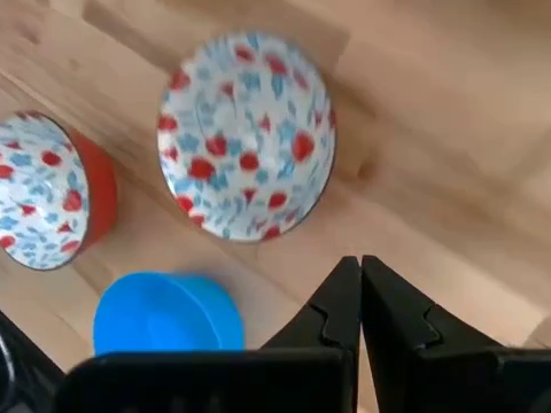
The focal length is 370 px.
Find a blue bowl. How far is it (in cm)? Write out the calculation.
Position in the image: (165, 311)
Endpoints: (95, 314), (235, 309)
Apparent size = √((235 - 95)² + (314 - 309)²) = 140 px
True size ≈ 10.8 cm
Distance from the camera = focal length · true size / apparent size = 370 · 10.8 / 140 = 28.5 cm
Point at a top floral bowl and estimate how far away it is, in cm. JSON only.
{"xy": [247, 119], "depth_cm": 26.1}
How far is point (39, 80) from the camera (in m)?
0.342
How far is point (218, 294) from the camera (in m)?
0.282
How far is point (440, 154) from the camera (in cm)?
23.2
